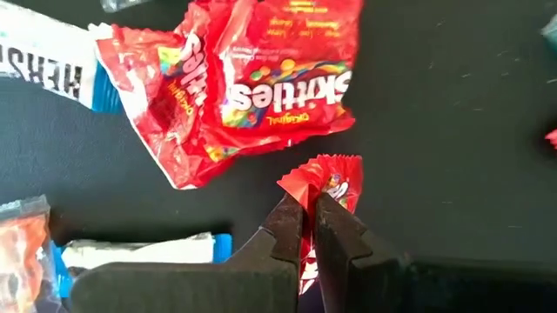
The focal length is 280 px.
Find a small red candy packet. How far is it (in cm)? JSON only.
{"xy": [332, 174], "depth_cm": 11.5}
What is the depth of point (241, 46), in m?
0.10
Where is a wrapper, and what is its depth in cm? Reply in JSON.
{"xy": [47, 47], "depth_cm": 11.2}
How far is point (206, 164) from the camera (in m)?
0.12
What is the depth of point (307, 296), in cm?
18.6
